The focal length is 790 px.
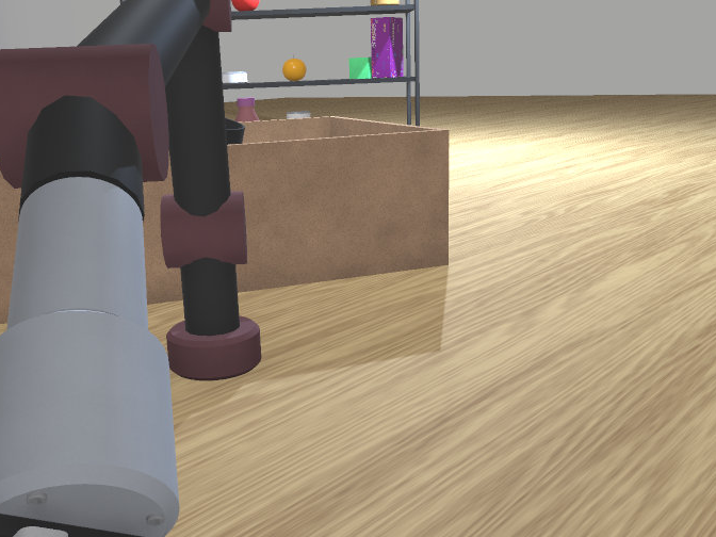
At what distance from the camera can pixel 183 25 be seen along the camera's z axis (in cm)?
46.9

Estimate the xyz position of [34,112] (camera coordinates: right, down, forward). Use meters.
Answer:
(-0.133, -0.064, 0.319)

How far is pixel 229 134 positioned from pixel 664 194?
0.846 m

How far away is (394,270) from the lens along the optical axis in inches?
38.76

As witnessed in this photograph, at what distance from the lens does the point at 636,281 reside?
2.995 ft

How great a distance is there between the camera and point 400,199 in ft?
3.169

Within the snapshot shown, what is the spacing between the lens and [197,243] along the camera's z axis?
631mm

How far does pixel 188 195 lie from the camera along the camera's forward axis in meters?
0.624

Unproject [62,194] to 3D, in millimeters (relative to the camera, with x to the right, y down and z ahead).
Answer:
(-106, -26, 278)

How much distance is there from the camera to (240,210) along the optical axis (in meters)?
0.635

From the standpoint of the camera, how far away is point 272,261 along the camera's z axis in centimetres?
92.0

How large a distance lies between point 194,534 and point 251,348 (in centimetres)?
24.3

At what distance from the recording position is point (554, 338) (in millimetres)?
736

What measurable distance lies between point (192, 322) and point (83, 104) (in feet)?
1.186

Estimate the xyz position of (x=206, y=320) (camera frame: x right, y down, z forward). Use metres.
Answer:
(-0.127, 0.043, 0.654)
